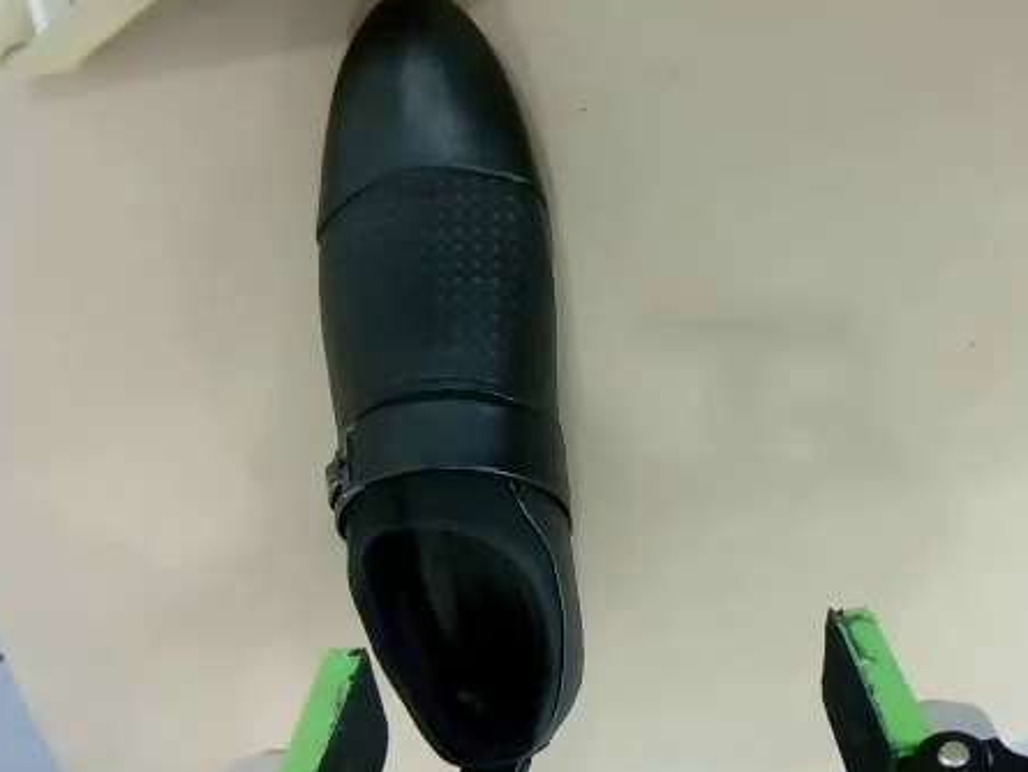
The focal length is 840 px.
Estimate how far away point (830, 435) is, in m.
0.330
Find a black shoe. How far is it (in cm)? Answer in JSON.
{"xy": [449, 484], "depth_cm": 23.2}
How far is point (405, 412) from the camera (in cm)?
24.3
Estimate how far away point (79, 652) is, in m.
0.369
